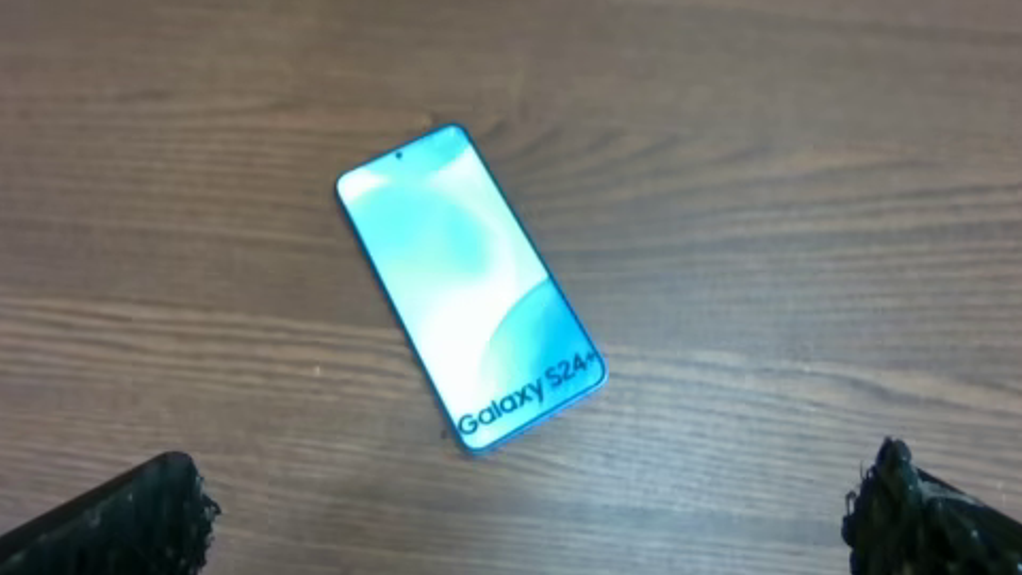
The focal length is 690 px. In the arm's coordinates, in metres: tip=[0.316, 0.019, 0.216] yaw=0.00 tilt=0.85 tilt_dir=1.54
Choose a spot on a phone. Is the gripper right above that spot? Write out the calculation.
Phone: at (509, 356)
Going straight down, the gripper lands at: (522, 523)
Error right in the picture ≈ -0.008 m
Error up in the picture ≈ 0.072 m
Picture right, in the arm's axes = (cos(yaw), sin(yaw)) = (cos(0.00), sin(0.00)) = (1.000, 0.000)
Picture up, in the arm's axes = (-sin(yaw), cos(yaw)) = (0.000, 1.000)
Move = error right · picture right + error up · picture up = -0.008 · (1.000, 0.000) + 0.072 · (0.000, 1.000) = (-0.008, 0.072) m
Target = tip + move = (0.316, 0.019) + (-0.008, 0.072) = (0.308, 0.091) m
Length of the move = √((-0.008)² + 0.072²) = 0.072 m
Lined up (within 0.02 m)? 0.072 ≥ 0.02, so no
